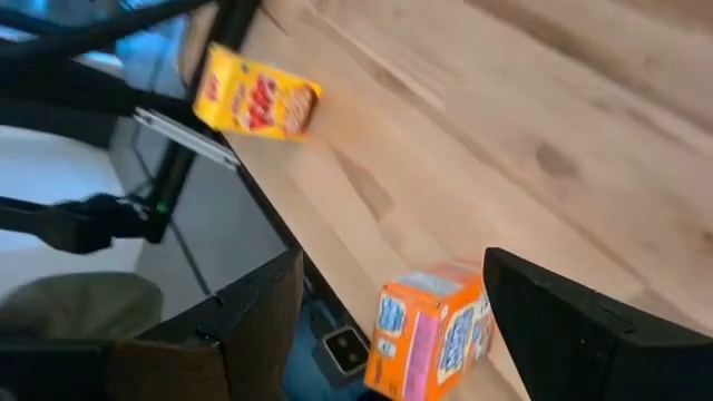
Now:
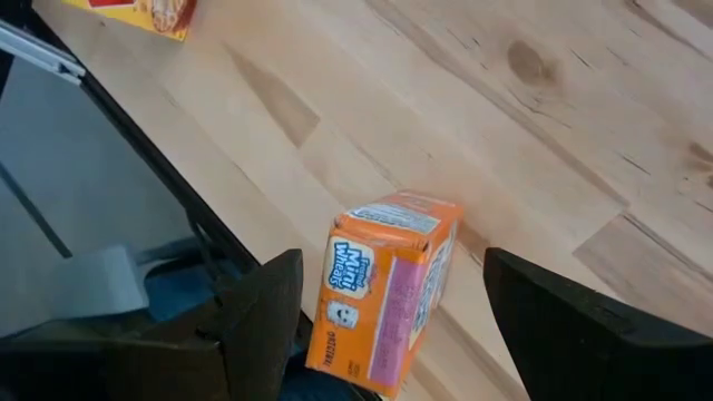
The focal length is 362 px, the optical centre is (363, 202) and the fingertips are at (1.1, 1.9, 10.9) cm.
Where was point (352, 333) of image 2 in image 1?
[392, 362]
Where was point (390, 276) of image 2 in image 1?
[416, 324]
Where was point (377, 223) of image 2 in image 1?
[409, 287]
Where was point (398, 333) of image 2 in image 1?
[422, 365]
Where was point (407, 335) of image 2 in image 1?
[430, 369]
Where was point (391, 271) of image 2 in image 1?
[416, 320]
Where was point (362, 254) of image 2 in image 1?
[399, 307]
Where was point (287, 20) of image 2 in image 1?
[374, 131]
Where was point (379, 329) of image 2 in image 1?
[408, 360]
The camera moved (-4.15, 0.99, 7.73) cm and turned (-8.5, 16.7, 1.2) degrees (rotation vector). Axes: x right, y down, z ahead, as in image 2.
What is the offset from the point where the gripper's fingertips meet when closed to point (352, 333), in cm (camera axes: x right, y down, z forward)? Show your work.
Match in image 1: (392, 362)
Lens distortion: small
Corrected for the turn = (392, 362) rotated by (8.5, -16.7, -1.2) degrees = (289, 304)
Disparity in x = 289 − 352 = -63 px
Pixels from centre = 289 − 363 = -74 px
Depth = (focal length × move right − pixels from centre × move ahead) / disparity = (362 × (-4.15) − (-74) × 7.73) / (-63) = (-1502.3 − (-572.02)) / (-63) = -930.28 / (-63) = 14.8 cm
Right of the camera = (x − centre x) × depth / focal length = (352 − 363) × 14.8 / 362 = -0.4 cm
Down from the camera = (y − centre y) × depth / focal length = (333 − 202) × 14.8 / 362 = 5.4 cm
From the fingertips = (right, down, depth) − fingertips = (-0.4, 5.4, 14.8) − (1.1, 1.9, 10.9) = (-1.5, 3.5, 3.9) cm
Between the fingers? no
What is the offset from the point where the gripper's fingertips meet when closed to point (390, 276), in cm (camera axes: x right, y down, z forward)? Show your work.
Match in image 1: (416, 324)
Lens distortion: small
Corrected for the turn = (416, 324) rotated by (8.5, -16.7, -1.2) degrees = (311, 266)
Disparity in x = 311 − 390 = -79 px
Pixels from centre = 311 − 363 = -52 px
Depth = (focal length × move right − pixels from centre × move ahead) / disparity = (362 × (-4.15) − (-52) × 7.73) / (-79) = (-1502.3 − (-401.96)) / (-79) = -1100.34 / (-79) = 13.9 cm
Right of the camera = (x − centre x) × depth / focal length = (390 − 363) × 13.9 / 362 = 1.0 cm
Down from the camera = (y − centre y) × depth / focal length = (276 − 202) × 13.9 / 362 = 2.8 cm
From the fingertips = (right, down, depth) − fingertips = (1.0, 2.8, 13.9) − (1.1, 1.9, 10.9) = (-0.1, 0.9, 3.0) cm
Between the fingers? no
